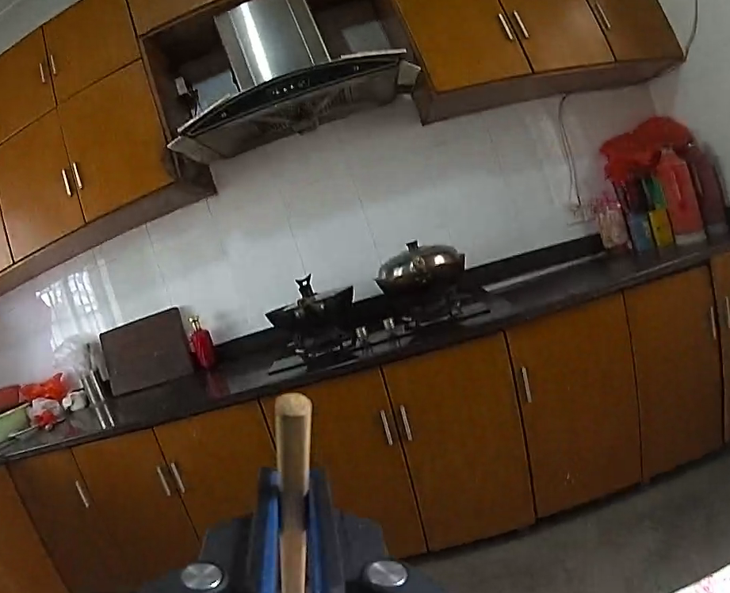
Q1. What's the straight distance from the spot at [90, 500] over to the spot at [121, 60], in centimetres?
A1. around 163.4 centimetres

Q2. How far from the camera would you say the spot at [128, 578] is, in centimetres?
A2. around 146.3 centimetres

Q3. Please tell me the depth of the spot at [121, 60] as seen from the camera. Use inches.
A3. around 58.8 inches

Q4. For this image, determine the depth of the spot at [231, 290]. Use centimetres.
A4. around 193.0 centimetres

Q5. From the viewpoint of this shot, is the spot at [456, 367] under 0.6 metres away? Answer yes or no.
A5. no

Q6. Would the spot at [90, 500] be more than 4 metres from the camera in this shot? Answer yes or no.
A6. no

